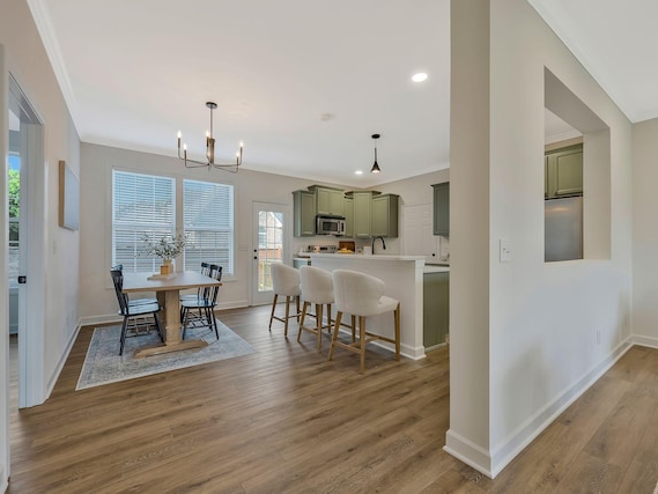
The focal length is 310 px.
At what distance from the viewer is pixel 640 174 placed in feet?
11.6

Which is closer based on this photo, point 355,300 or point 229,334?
point 355,300

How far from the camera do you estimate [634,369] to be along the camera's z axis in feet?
9.50

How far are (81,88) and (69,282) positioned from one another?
6.92ft

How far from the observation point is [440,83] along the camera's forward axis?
289 cm

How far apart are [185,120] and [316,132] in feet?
5.41

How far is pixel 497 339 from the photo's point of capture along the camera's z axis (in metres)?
1.59

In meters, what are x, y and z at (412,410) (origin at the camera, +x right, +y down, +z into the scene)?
(0.58, 1.14, 2.15)

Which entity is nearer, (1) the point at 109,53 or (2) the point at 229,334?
(1) the point at 109,53

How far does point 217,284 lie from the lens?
3.31 metres

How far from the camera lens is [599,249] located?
10.2 feet

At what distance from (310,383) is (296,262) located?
3.87m

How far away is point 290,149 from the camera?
16.0 feet

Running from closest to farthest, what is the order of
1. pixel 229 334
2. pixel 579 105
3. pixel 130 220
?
pixel 579 105
pixel 229 334
pixel 130 220

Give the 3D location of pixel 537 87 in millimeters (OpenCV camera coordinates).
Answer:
(1252, -962, 1877)

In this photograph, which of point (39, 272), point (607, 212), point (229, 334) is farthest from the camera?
point (229, 334)

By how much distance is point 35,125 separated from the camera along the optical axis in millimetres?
2119

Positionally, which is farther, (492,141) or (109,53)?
(109,53)

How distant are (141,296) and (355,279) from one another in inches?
145

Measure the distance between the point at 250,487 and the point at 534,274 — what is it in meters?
1.92

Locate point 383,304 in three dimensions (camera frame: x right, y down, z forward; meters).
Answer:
(0.51, 0.55, 2.92)

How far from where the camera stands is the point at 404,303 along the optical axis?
3217 millimetres

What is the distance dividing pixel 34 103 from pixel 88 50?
77 centimetres
